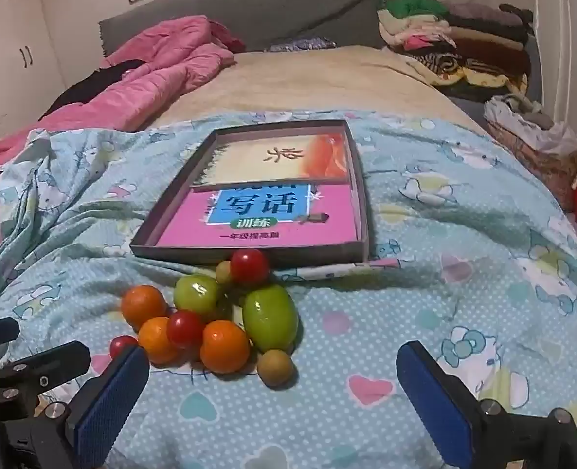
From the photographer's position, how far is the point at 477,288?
0.223 metres

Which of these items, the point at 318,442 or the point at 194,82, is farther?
the point at 194,82

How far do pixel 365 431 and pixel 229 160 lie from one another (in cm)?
37.7

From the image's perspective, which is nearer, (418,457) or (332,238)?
(418,457)

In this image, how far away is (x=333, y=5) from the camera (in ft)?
5.023

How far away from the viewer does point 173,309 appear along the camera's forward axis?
0.249 meters

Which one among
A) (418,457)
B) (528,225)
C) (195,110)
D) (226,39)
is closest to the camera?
(418,457)

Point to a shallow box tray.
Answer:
(358, 192)

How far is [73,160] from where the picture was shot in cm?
44.5

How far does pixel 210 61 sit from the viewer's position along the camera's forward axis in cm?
115.1

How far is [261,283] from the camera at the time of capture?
8.96 inches

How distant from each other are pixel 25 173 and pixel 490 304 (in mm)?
657

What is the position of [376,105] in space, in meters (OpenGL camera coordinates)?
(0.201, 0.294, -0.614)

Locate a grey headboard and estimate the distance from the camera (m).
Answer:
(254, 20), 1.632 m

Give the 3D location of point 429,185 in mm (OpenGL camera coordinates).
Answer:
(161, 58, -313)

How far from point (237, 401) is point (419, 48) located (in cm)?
170.7

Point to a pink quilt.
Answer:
(127,80)

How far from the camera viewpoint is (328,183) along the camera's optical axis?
0.356 m

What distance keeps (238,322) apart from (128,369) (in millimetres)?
152

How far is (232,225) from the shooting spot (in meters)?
0.317
